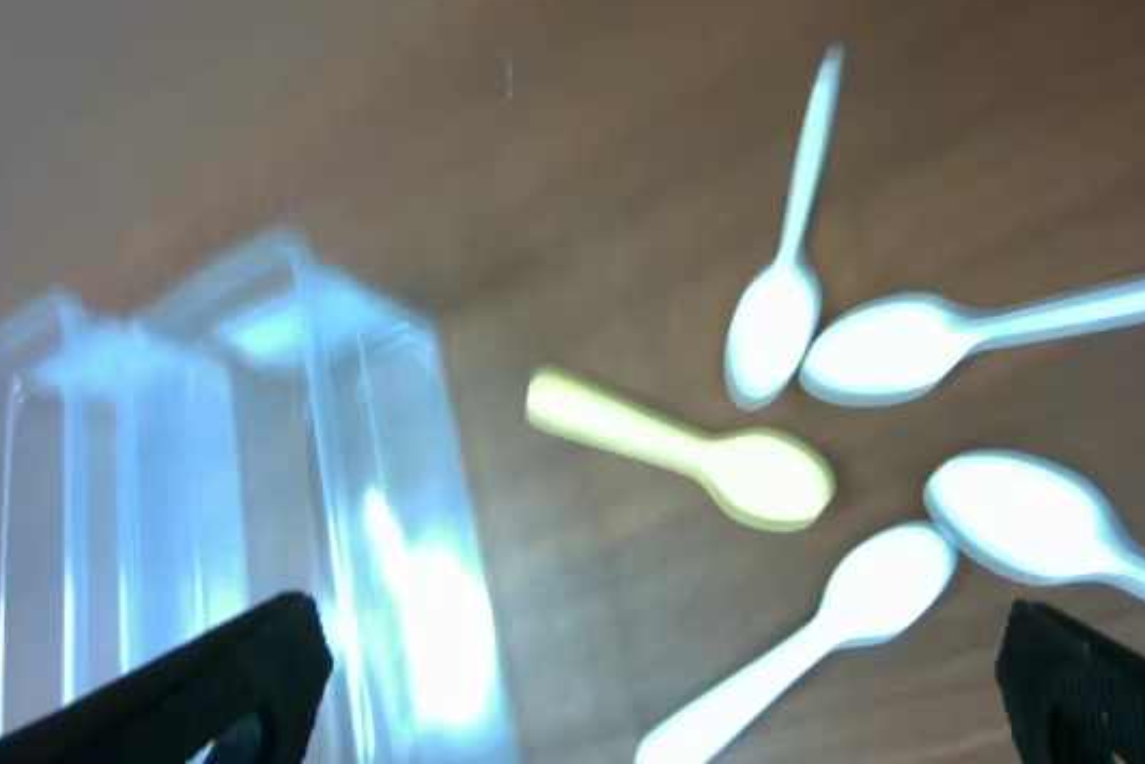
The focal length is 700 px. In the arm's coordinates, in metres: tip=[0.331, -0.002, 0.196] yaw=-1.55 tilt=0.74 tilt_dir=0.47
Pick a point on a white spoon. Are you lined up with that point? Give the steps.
White spoon: pixel (889, 579)
Going straight down, the gripper lands at: (854, 568)
Error right in the picture ≈ 0.013 m
Error up in the picture ≈ -0.003 m
Picture right, in the arm's axes = (cos(yaw), sin(yaw)) = (cos(-1.55), sin(-1.55)) = (0.021, -1.000)
Picture up, in the arm's axes = (-sin(yaw), cos(yaw)) = (1.000, 0.021)
Move = error right · picture right + error up · picture up = 0.013 · (0.021, -1.000) + (-0.003) · (1.000, 0.021) = (-0.003, -0.013) m
Target = tip + move = (0.331, -0.002) + (-0.003, -0.013) = (0.328, -0.015) m
Length of the move = √((-0.003)² + (-0.013)²) = 0.013 m
Lined up (within 0.02 m)? 0.013 < 0.02, so yes
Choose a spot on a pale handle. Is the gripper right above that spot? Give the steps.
Pale handle: pixel (1143, 300)
Going straight down, the gripper lands at: (854, 568)
Error right in the picture ≈ 0.112 m
Error up in the picture ≈ 0.101 m
Picture right, in the arm's axes = (cos(yaw), sin(yaw)) = (cos(-1.55), sin(-1.55)) = (0.021, -1.000)
Picture up, in the arm's axes = (-sin(yaw), cos(yaw)) = (1.000, 0.021)
Move = error right · picture right + error up · picture up = 0.112 · (0.021, -1.000) + 0.101 · (1.000, 0.021) = (0.103, -0.110) m
Target = tip + move = (0.331, -0.002) + (0.103, -0.110) = (0.434, -0.112) m
Length of the move = √(0.103² + (-0.110)²) = 0.151 m
Lined up (within 0.02 m)? 0.151 ≥ 0.02, so no
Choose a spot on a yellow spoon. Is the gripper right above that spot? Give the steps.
Yellow spoon: pixel (765, 474)
Going straight down, the gripper lands at: (854, 568)
Error right in the picture ≈ -0.035 m
Error up in the picture ≈ 0.039 m
Picture right, in the arm's axes = (cos(yaw), sin(yaw)) = (cos(-1.55), sin(-1.55)) = (0.021, -1.000)
Picture up, in the arm's axes = (-sin(yaw), cos(yaw)) = (1.000, 0.021)
Move = error right · picture right + error up · picture up = -0.035 · (0.021, -1.000) + 0.039 · (1.000, 0.021) = (0.038, 0.036) m
Target = tip + move = (0.331, -0.002) + (0.038, 0.036) = (0.369, 0.034) m
Length of the move = √(0.038² + 0.036²) = 0.052 m
Lined up (within 0.02 m)? 0.052 ≥ 0.02, so no
